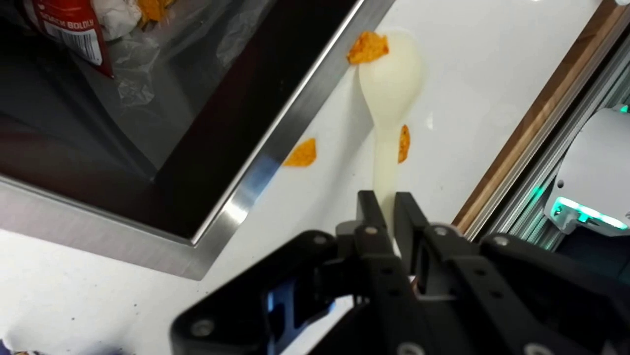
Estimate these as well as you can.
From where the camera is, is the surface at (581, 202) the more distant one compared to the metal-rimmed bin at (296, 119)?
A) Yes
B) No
A
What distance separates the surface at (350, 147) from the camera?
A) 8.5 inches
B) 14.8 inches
A
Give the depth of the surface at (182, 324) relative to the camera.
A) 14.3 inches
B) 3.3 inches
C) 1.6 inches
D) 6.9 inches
B
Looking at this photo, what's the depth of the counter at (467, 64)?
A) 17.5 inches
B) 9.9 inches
B
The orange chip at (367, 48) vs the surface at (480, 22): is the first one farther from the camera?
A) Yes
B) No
B
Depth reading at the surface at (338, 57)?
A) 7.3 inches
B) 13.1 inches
A
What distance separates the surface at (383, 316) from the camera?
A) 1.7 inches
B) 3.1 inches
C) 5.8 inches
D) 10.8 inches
B
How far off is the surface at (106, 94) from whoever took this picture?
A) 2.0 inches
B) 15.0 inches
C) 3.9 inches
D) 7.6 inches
B
